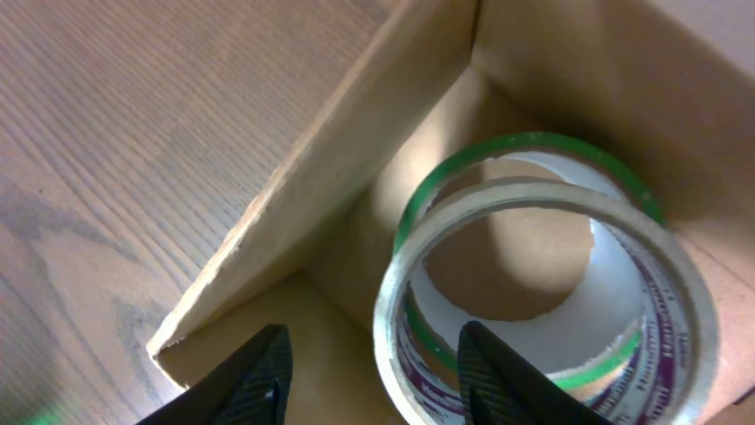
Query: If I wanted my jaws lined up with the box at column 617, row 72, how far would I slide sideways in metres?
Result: right: 0.063
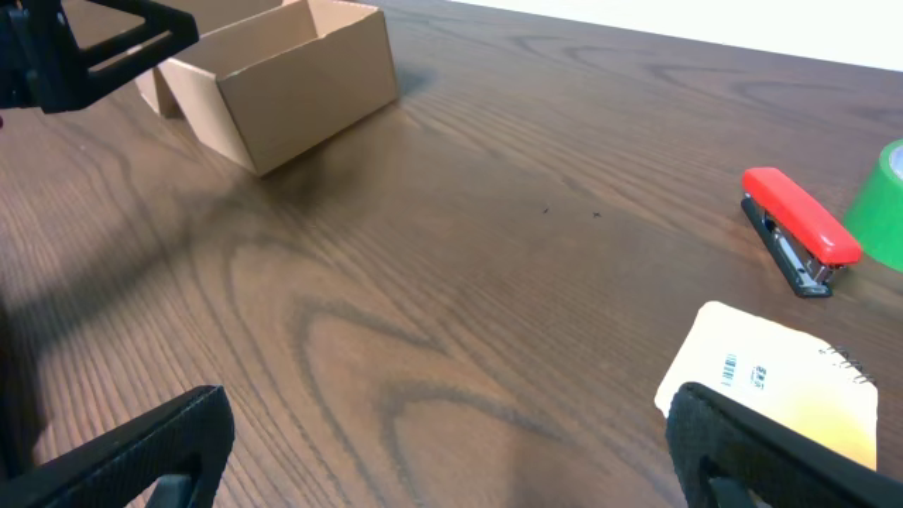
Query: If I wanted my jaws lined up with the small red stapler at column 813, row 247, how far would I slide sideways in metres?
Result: right: 0.208
